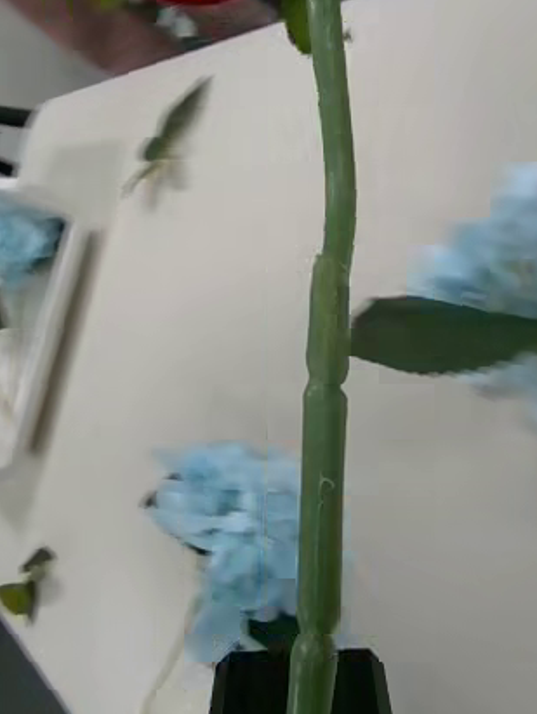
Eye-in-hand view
the surface at (411, 511) distance from the table at pixel (450, 66) ... 31 cm
the surface at (68, 454) distance from the surface at (0, 336) ... 31 cm
the surface at (471, 664) distance from the surface at (244, 334) ... 32 cm
the surface at (205, 183) distance from the surface at (390, 233) ... 27 cm
the surface at (390, 233) depth beyond the surface at (471, 664) ... 11 cm
